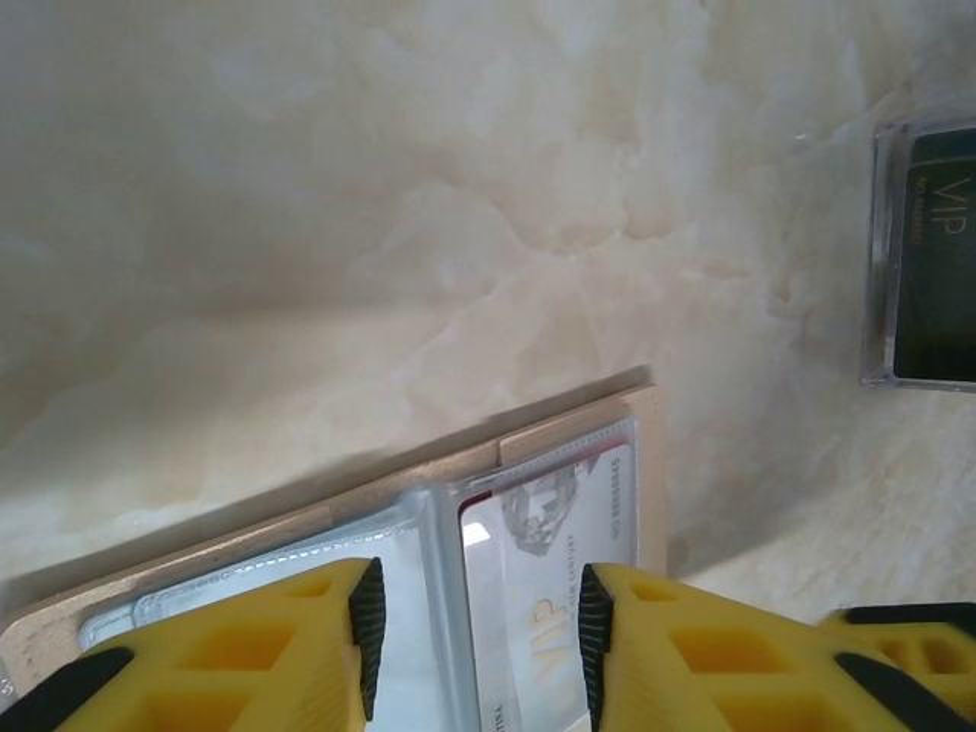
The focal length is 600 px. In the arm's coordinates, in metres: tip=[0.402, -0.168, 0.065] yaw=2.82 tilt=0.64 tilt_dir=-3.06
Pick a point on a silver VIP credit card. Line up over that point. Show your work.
Silver VIP credit card: at (555, 549)
Where the gripper would land: (356, 483)
Offset right in the picture: about 0.049 m
Offset up in the picture: about -0.026 m
Picture right, in the arm's axes = (cos(yaw), sin(yaw)) = (cos(2.82), sin(2.82)) = (-0.949, 0.316)
Picture up, in the arm's axes = (-sin(yaw), cos(yaw)) = (-0.316, -0.949)
Move = offset right * picture right + offset up * picture up = 0.049 * (-0.949, 0.316) + (-0.026) * (-0.316, -0.949) = (-0.038, 0.040) m
Target = tip + move = (0.402, -0.168) + (-0.038, 0.040) = (0.364, -0.128) m
Distance to move = sqrt((-0.038)^2 + 0.040^2) = 0.055 m
Lined up already (within 0.02 m)? 0.055 >= 0.02, so no
